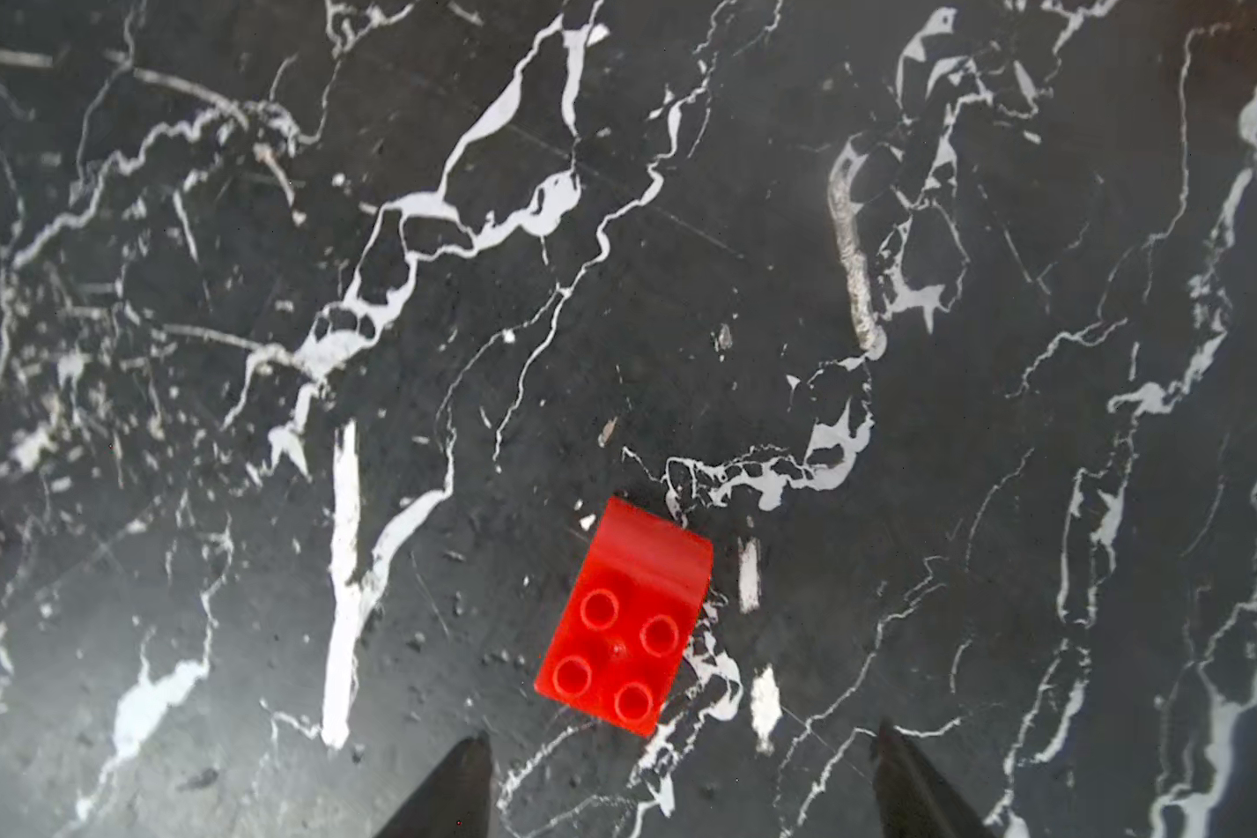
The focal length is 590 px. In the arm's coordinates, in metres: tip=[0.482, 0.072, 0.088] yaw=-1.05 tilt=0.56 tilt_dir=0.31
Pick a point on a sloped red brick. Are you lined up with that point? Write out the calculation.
Sloped red brick: at (624, 630)
Going straight down, the gripper lands at: (660, 670)
Offset right in the image ≈ -0.008 m
Offset up in the image ≈ 0.009 m
Image right, in the arm's axes = (cos(yaw), sin(yaw)) = (cos(-1.05), sin(-1.05)) = (0.498, -0.867)
Image up, in the arm's axes = (-sin(yaw), cos(yaw)) = (0.867, 0.498)
Move = offset right × image right + offset up × image up = -0.008 × (0.498, -0.867) + 0.009 × (0.867, 0.498) = (0.004, 0.011) m
Target = tip + move = (0.482, 0.072) + (0.004, 0.011) = (0.486, 0.083) m
Distance to move = √(0.004² + 0.011²) = 0.012 m
Lined up (within 0.02 m)? 0.012 < 0.02, so yes
